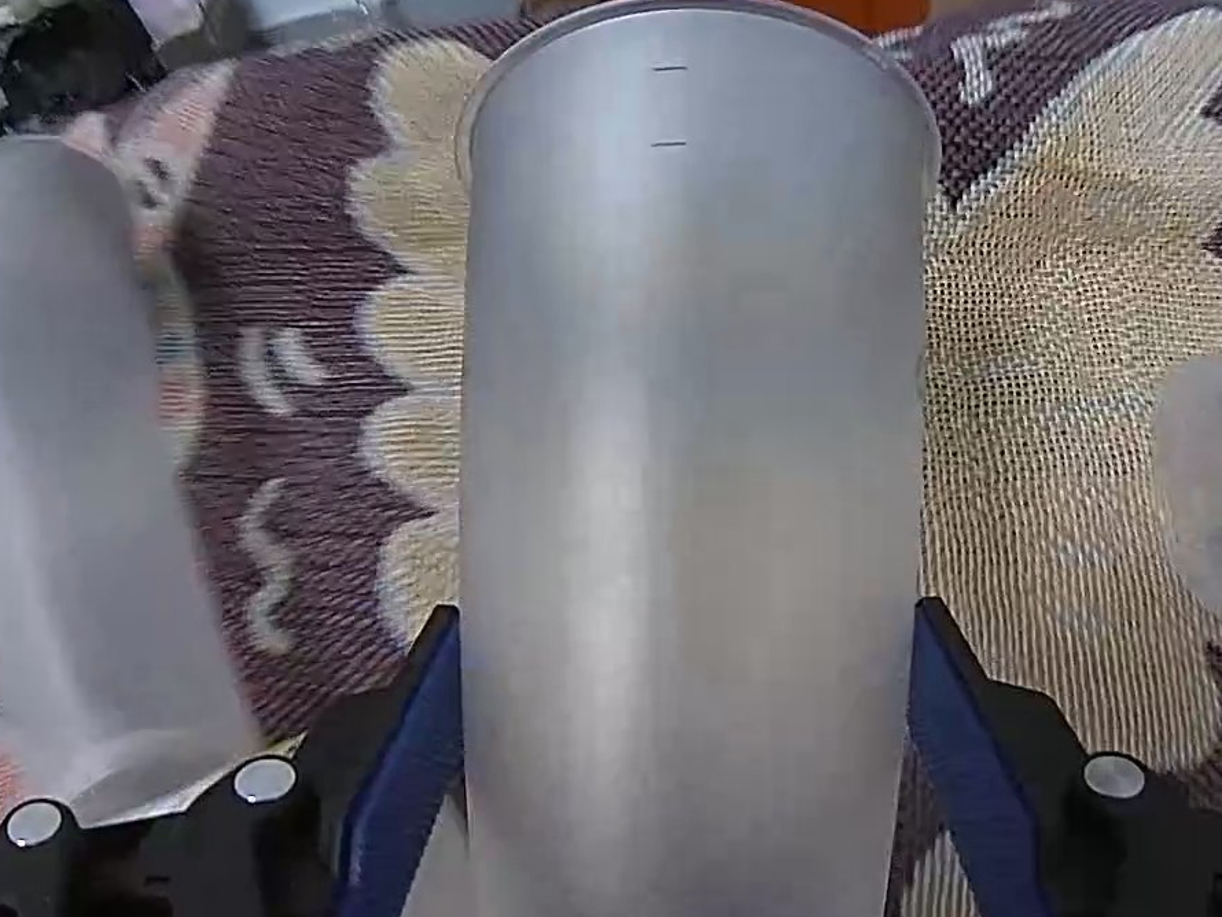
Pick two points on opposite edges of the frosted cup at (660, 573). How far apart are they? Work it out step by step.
True size ≈ 6.0 cm
Endpoints: (462, 573), (917, 573)
Size in pixels = 917 - 462 = 455 px
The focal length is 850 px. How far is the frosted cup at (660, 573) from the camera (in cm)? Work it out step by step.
Distance from the camera = focal length · true size / size in pixels = 850 · 6.0 / 455 = 11.2 cm
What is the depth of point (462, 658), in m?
0.11
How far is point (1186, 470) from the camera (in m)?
0.16
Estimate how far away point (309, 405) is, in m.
0.22
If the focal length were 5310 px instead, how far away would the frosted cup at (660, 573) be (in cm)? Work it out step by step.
Distance from the camera = focal length · true size / size in pixels = 5310 · 6.0 / 455 = 70.0 cm
